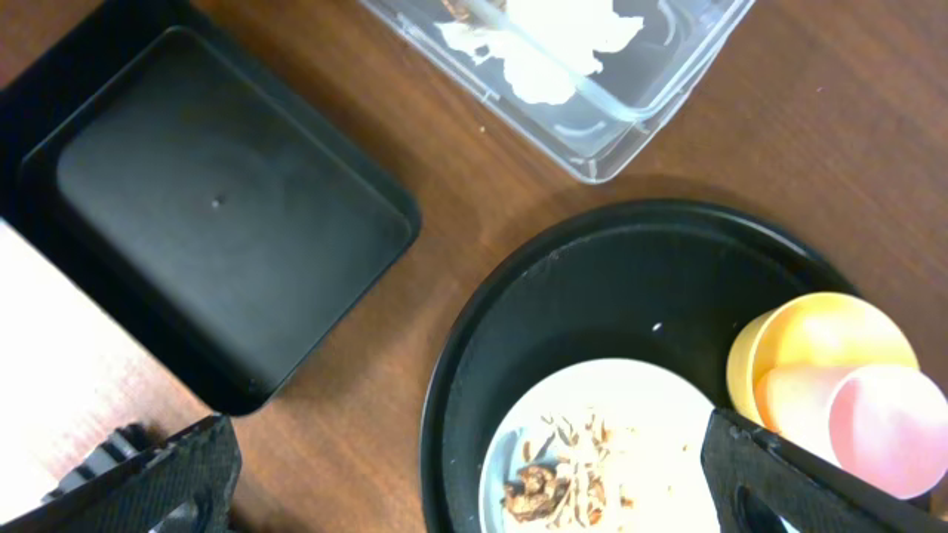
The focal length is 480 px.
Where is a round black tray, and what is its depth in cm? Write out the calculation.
Pixel: (643, 280)
Opposite edges: (423, 425), (794, 240)
Apparent size = √((794 - 423)² + (425 - 240)²) = 415 px
Actual size ≈ 30.8 cm
Distance = focal length · actual size / apparent size = 480 · 30.8 / 415 = 35.6 cm
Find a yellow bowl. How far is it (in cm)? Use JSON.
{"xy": [824, 330], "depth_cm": 34.0}
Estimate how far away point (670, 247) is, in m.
0.369
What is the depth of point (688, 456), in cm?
34.5
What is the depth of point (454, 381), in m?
0.344
